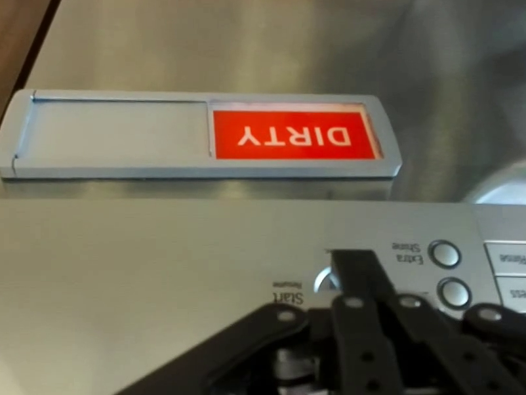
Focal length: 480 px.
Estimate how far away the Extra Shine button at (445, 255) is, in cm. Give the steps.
True size ≈ 1.2 cm
Edge pixels: (435, 241), (454, 266)
Size in pixels = √((454 - 435)² + (266 - 241)²) = 31 px
Distance = focal length × true size / size in pixels = 480 × 1.2 / 31 = 18.6 cm
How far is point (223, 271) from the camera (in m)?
0.18
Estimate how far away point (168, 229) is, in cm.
18.7
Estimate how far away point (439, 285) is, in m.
0.18
